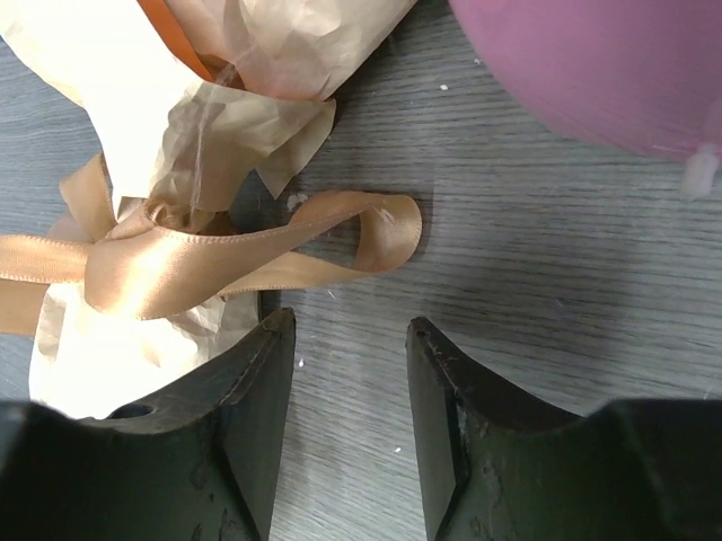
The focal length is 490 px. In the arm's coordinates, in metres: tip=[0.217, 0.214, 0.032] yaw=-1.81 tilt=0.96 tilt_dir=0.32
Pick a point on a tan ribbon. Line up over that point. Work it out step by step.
Tan ribbon: at (153, 269)
Where the gripper would land: (384, 317)
Error right in the picture ≈ -0.008 m
Error up in the picture ≈ 0.022 m
Picture right, in the arm's axes = (cos(yaw), sin(yaw)) = (cos(-1.81), sin(-1.81)) = (-0.237, -0.972)
Picture up, in the arm's axes = (-sin(yaw), cos(yaw)) = (0.972, -0.237)
Move = error right × picture right + error up × picture up = -0.008 × (-0.237, -0.972) + 0.022 × (0.972, -0.237) = (0.023, 0.003) m
New position = tip + move = (0.217, 0.214) + (0.023, 0.003) = (0.240, 0.217) m
Distance to move = √(0.023² + 0.003²) = 0.023 m
Lined up already (within 0.02 m)? 0.023 ≥ 0.02, so no
